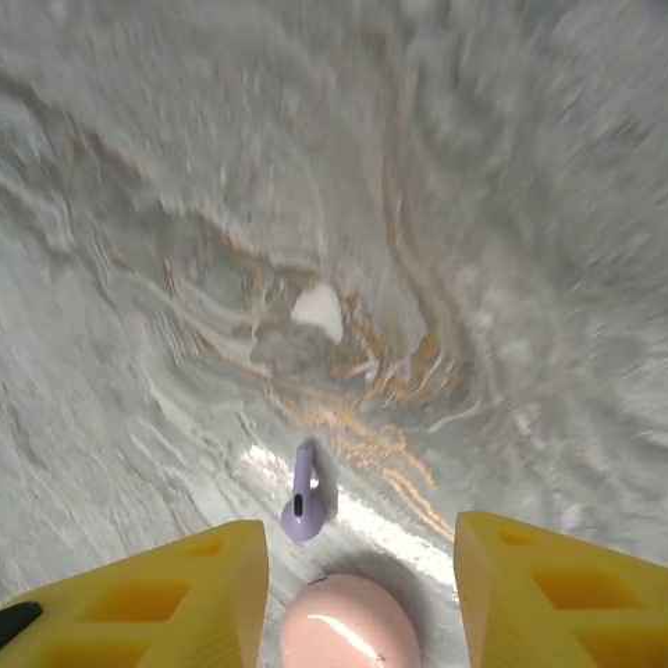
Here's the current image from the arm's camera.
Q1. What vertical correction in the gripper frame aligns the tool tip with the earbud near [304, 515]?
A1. Down by 2.5 in.

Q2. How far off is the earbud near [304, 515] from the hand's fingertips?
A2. 3.9 in.

